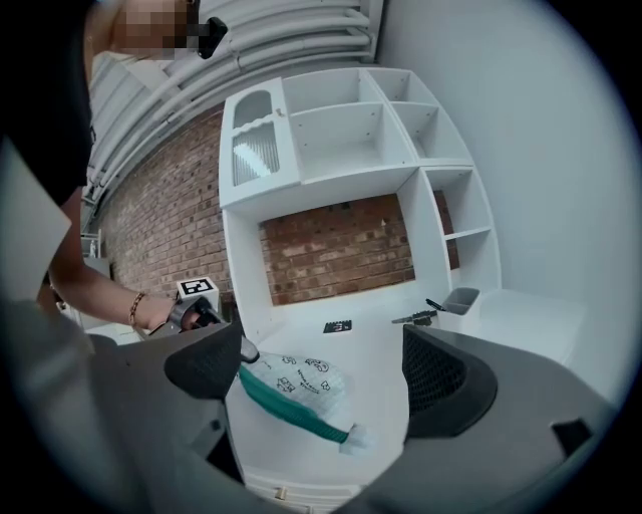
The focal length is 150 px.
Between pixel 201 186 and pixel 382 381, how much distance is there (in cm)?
132.7

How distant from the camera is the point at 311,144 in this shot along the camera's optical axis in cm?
65.6

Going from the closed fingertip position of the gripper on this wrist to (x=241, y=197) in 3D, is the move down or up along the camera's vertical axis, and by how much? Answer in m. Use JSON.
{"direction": "up", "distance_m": 0.241}

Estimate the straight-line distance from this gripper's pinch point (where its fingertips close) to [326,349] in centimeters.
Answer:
36.8

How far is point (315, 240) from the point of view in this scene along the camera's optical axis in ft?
2.503

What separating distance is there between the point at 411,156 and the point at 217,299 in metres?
0.687

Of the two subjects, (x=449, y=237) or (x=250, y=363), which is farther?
(x=449, y=237)

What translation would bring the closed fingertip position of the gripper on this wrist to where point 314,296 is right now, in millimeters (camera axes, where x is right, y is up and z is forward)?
(-24, -167, 650)

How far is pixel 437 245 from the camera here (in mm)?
439

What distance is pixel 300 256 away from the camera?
76.7cm

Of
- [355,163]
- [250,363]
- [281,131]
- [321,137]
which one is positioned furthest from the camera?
[355,163]

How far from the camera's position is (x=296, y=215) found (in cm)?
77.3

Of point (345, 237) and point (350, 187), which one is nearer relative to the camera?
point (350, 187)

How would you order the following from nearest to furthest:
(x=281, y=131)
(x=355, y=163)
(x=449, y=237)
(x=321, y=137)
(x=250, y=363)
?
(x=250, y=363), (x=449, y=237), (x=281, y=131), (x=321, y=137), (x=355, y=163)

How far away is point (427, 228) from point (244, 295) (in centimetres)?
70.1

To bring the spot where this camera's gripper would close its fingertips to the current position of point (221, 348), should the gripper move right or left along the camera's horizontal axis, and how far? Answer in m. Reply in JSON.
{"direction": "left", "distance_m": 0.042}

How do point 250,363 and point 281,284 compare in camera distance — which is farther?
point 281,284

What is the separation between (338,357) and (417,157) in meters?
0.682

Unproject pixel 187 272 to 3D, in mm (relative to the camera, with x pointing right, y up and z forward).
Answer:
(-898, -128, 822)

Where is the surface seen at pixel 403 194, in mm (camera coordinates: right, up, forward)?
(360, 256, 583)

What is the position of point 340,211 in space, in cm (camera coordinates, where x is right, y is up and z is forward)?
(10.3, 21.7, 75.8)

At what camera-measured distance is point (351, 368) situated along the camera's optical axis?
297mm

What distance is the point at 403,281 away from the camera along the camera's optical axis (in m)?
0.725

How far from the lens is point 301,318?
66.2cm

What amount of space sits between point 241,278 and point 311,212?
0.467 metres

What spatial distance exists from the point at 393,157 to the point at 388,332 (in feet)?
2.182

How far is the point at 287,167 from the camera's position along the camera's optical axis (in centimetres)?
44.3
